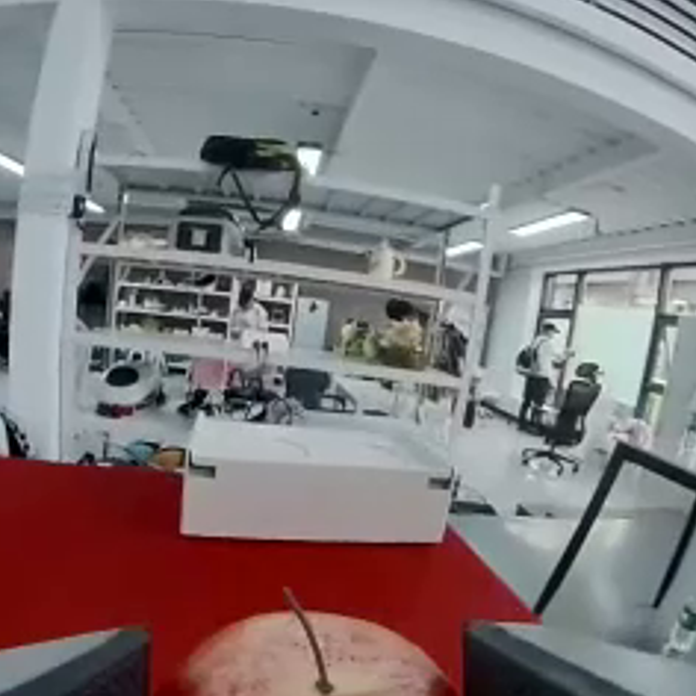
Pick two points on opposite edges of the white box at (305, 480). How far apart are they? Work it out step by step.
Actual size ~ 24.1 cm
Opposite edges: (185, 476), (450, 486)
Size in the image = sqrt((450 - 185)**2 + (486 - 476)**2) = 265 px
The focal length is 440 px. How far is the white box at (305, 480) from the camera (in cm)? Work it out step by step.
Distance = focal length * actual size / size in the image = 440 * 24.1 / 265 = 40.0 cm
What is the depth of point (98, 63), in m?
1.713
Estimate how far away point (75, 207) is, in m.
1.771
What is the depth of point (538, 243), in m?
5.134
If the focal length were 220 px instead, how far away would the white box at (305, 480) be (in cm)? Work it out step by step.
Distance = focal length * actual size / size in the image = 220 * 24.1 / 265 = 20.0 cm
